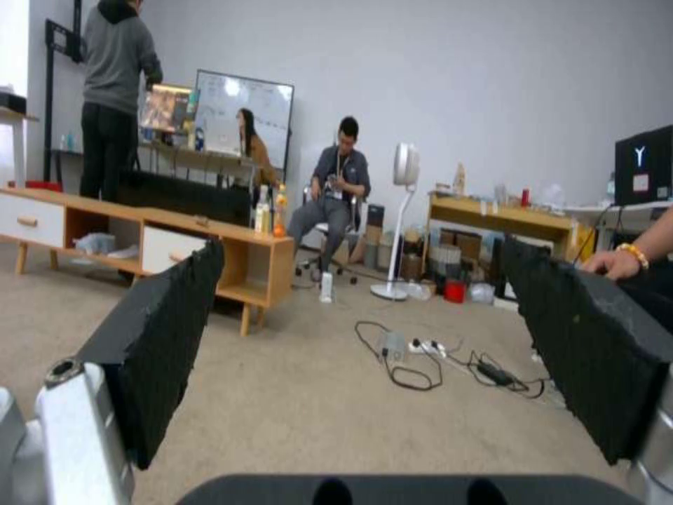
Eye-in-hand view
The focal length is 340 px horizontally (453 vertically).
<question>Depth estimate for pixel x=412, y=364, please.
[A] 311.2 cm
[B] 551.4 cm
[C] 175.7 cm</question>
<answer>C</answer>
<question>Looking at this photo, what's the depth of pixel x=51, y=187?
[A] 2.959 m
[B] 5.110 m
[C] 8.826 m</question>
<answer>A</answer>
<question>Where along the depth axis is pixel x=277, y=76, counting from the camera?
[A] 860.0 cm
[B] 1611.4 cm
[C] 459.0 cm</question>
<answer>C</answer>
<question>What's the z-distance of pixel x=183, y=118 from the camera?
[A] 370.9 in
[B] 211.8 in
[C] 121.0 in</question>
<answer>C</answer>
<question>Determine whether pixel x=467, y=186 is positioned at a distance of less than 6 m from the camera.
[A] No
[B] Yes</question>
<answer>B</answer>
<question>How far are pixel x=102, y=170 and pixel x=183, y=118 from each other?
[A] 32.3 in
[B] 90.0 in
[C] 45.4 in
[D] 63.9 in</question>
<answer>A</answer>
